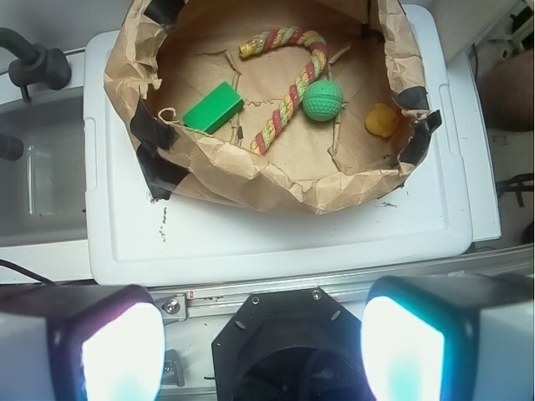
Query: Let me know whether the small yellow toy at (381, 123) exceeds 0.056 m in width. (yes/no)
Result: no
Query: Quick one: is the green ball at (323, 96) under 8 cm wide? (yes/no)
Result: yes
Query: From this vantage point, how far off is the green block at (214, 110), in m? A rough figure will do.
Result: ~0.29 m
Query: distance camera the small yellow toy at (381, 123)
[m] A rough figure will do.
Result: ~0.28 m
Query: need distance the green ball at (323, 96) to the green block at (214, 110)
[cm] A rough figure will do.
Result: ~11 cm
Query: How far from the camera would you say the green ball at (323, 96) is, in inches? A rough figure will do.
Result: ~11 in
